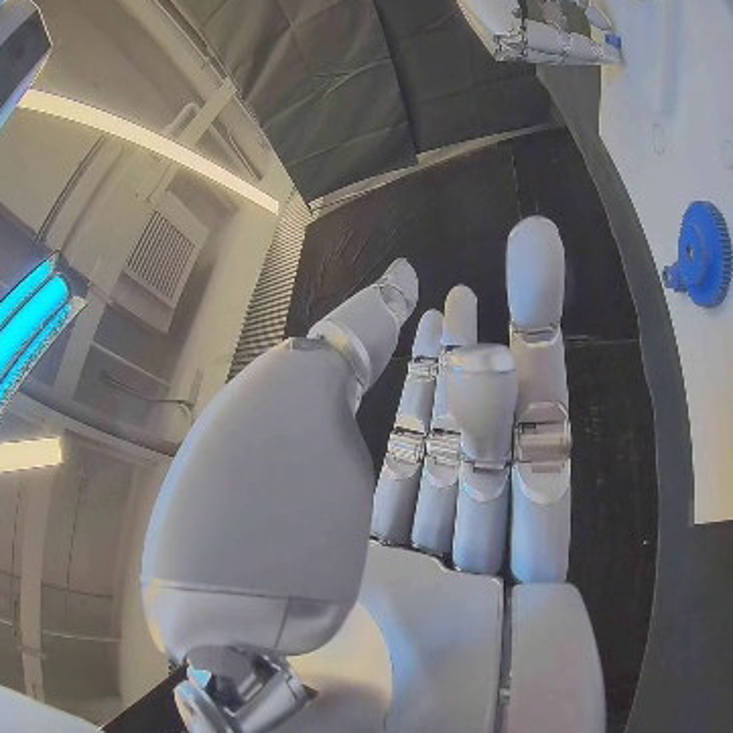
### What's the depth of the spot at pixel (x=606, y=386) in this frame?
Approx. 634 millimetres.

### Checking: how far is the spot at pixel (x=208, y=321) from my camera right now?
Approx. 1741 millimetres.

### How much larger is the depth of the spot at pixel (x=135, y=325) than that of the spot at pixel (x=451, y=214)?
Approx. 373 millimetres.

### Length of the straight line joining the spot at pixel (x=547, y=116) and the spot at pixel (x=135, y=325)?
Approx. 2564 millimetres.

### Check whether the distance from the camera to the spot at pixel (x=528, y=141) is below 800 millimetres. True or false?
False.

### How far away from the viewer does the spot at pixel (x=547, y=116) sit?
Approx. 977 millimetres.

